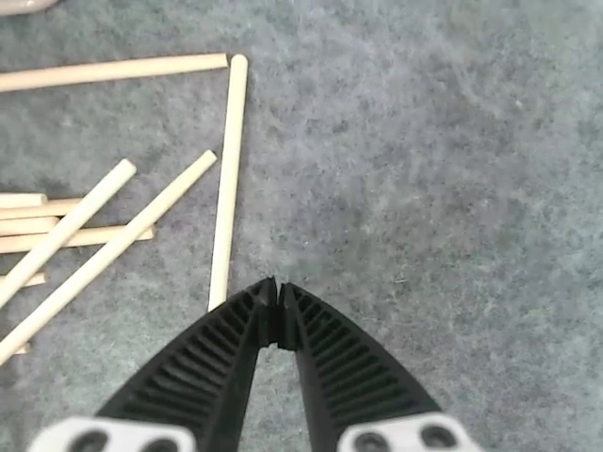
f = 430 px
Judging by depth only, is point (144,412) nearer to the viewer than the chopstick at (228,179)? yep
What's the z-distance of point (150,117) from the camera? 15.0 cm
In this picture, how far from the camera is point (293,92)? 14.9 cm
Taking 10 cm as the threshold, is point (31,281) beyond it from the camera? yep
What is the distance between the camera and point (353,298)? 14.8 cm
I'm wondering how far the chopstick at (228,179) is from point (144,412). 8.3 cm
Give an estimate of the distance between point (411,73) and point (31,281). 14.7 cm
